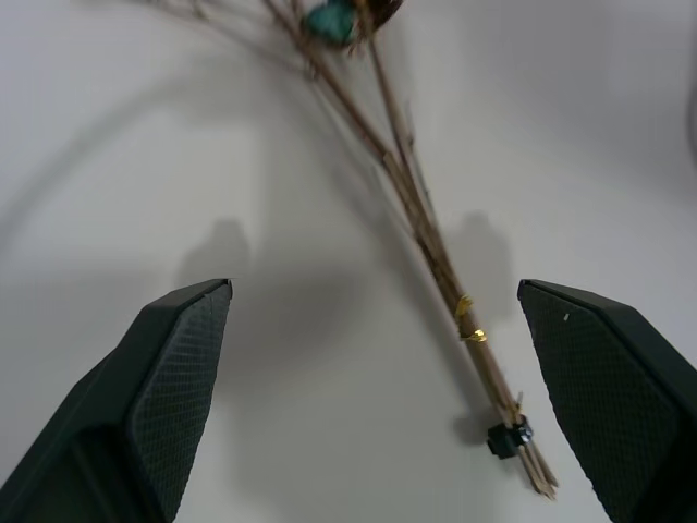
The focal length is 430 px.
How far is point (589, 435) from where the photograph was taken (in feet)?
0.25

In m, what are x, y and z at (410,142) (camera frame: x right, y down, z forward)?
(0.021, -0.040, 0.140)

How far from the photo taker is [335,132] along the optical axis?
5.59 inches

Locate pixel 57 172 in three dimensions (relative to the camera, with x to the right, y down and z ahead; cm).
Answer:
(-8.8, -2.8, 13.0)

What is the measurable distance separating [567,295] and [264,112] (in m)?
0.11

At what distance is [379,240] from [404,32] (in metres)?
0.07

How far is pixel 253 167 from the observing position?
0.453 ft

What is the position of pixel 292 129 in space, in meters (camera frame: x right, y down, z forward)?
(-0.018, -0.044, 0.141)

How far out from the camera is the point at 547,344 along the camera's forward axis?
0.09 metres

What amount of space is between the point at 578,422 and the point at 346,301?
71 mm

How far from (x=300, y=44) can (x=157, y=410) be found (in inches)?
5.04

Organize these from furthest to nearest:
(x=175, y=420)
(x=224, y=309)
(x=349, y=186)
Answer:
(x=349, y=186) → (x=224, y=309) → (x=175, y=420)

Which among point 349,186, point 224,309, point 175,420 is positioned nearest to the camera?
point 175,420

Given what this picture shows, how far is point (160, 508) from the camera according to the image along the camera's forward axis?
2.54 inches

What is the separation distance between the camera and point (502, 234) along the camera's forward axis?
136 mm

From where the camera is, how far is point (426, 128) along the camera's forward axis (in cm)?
13.9

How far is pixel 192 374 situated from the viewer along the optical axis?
78 millimetres

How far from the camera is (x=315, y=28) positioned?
5.79 inches

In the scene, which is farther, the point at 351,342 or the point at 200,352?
the point at 351,342

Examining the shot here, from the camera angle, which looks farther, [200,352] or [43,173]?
[43,173]

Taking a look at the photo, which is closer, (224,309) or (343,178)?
(224,309)

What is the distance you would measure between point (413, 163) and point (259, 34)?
0.07 m

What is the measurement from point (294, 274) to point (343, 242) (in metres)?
0.02
